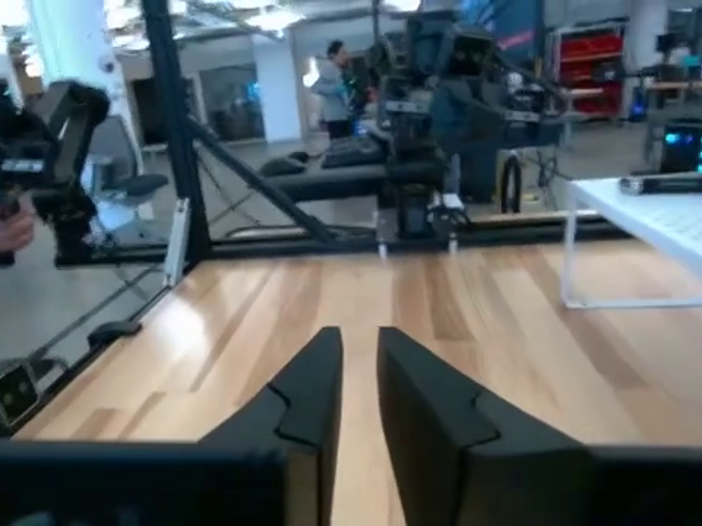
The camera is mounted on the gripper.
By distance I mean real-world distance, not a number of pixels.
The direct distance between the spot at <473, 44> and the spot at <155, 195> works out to 3.35 m.
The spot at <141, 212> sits 3.46 m from the camera.
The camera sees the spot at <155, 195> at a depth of 3.45 m.
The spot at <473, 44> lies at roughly 0.51 m from the camera.
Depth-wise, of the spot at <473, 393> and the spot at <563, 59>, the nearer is the spot at <473, 393>.
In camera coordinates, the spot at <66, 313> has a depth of 2.66 m.
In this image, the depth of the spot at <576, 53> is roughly 4.18 m.
